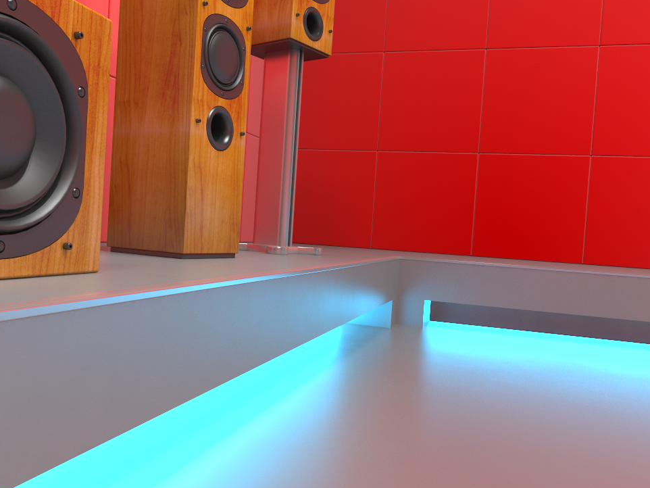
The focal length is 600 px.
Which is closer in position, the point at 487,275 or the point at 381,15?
the point at 487,275

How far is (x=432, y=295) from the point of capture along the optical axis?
2.18 meters

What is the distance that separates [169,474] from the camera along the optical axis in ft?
2.56

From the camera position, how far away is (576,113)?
2779 millimetres

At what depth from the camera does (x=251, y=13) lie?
1440 mm

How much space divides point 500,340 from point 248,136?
1.45 m

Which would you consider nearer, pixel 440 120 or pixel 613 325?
pixel 613 325

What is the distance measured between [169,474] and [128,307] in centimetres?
28

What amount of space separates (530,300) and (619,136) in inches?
44.3

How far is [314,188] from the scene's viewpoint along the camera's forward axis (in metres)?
3.15

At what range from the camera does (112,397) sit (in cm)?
62

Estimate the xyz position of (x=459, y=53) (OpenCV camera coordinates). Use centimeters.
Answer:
(66, -93, 293)

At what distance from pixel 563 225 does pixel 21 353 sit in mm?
2679

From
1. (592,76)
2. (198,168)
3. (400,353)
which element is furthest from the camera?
(592,76)

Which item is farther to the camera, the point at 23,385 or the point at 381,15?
the point at 381,15

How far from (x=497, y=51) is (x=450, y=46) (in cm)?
23

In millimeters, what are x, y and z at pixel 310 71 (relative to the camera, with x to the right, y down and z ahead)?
(-77, -905, 3157)

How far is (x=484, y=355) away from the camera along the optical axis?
1741 millimetres

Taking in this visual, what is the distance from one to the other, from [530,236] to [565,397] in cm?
162

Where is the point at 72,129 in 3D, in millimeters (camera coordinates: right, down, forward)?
(-332, -151, 785)

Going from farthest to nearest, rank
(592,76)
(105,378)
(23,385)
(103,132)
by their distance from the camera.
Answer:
1. (592,76)
2. (103,132)
3. (105,378)
4. (23,385)

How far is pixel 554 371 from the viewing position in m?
1.58

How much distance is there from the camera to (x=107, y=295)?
601mm
